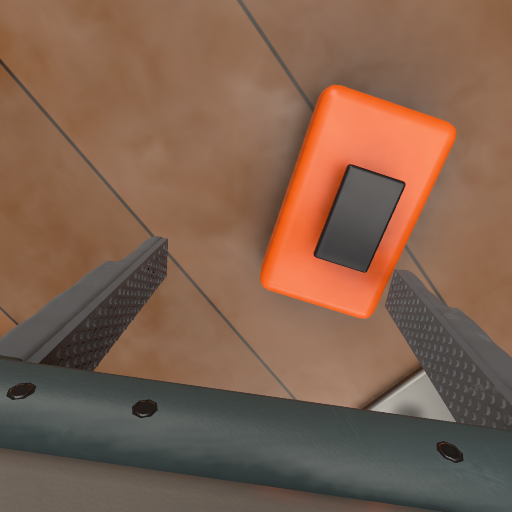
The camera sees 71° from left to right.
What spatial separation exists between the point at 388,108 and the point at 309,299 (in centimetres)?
12.1

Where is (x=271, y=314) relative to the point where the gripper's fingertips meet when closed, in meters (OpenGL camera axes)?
(-0.001, -0.035, -0.068)

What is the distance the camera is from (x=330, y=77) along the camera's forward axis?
0.726ft

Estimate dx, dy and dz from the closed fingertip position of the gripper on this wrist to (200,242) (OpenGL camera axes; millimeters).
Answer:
(-53, 19, -52)

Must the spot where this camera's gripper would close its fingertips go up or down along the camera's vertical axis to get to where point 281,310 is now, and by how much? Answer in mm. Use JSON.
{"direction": "down", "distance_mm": 32}

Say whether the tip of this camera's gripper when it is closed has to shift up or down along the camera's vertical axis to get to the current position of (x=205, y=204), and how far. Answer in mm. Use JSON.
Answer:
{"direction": "up", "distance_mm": 46}

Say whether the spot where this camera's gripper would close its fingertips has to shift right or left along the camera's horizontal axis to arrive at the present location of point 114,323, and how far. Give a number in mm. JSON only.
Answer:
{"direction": "left", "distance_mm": 68}

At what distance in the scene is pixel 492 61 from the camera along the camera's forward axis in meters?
0.214

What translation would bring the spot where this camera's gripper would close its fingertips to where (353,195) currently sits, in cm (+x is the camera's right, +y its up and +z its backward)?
(4.0, 4.2, 1.5)

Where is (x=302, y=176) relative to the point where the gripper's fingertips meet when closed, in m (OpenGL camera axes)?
(0.014, 0.056, -0.001)

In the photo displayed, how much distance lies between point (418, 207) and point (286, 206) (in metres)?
0.077

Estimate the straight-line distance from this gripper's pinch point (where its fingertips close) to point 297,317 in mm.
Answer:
79

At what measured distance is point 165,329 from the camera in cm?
28.5

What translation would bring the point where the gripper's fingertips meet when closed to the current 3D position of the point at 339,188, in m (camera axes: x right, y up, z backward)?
(0.032, 0.046, 0.014)

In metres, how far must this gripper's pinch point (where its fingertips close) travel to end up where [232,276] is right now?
0.067

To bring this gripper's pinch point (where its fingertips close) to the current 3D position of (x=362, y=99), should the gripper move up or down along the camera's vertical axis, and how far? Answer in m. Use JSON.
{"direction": "up", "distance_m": 0.094}

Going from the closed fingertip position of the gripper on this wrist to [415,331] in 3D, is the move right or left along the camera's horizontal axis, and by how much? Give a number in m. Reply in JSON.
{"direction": "right", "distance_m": 0.061}

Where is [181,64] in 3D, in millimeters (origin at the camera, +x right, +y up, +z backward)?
(-46, 119, -224)

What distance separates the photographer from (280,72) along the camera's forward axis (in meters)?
0.222

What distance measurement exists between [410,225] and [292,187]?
0.243 feet
